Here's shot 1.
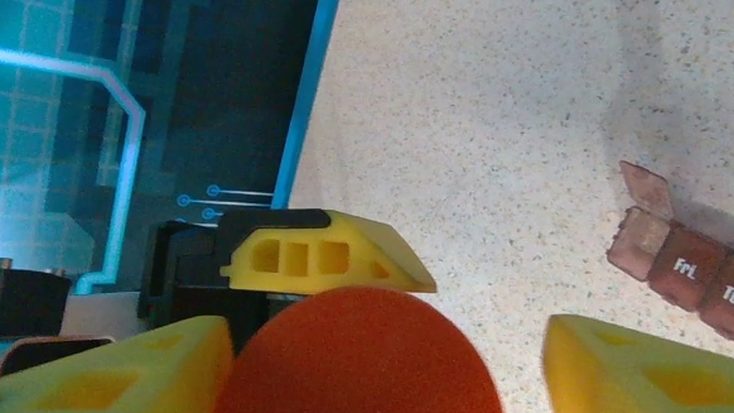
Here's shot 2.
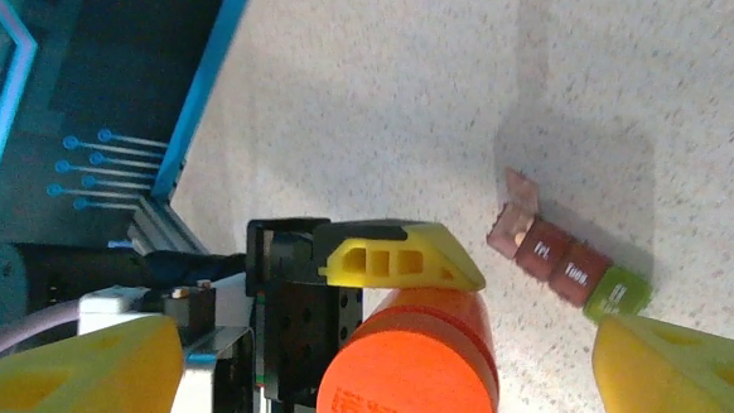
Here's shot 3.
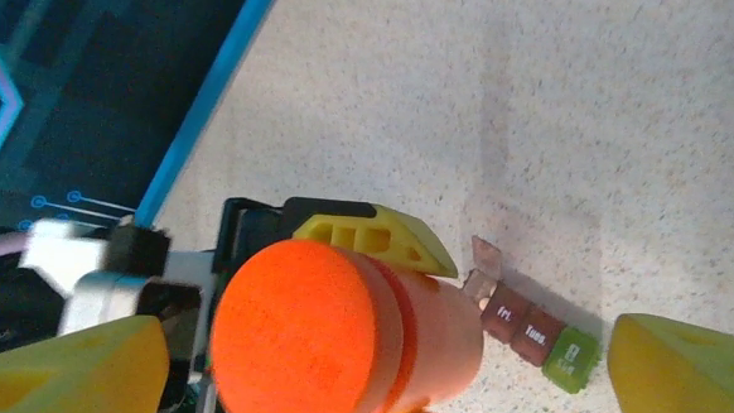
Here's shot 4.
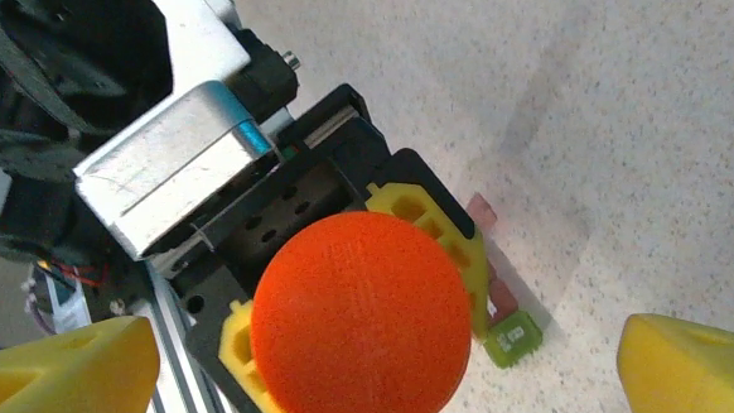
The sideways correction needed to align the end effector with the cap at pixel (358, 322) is 0.2 in left.
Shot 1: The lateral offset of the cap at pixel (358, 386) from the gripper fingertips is 0.2 in left.
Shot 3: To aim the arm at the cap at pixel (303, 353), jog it 0.8 in left and 1.0 in down.
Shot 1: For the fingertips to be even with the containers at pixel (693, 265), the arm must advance 5.5 in.
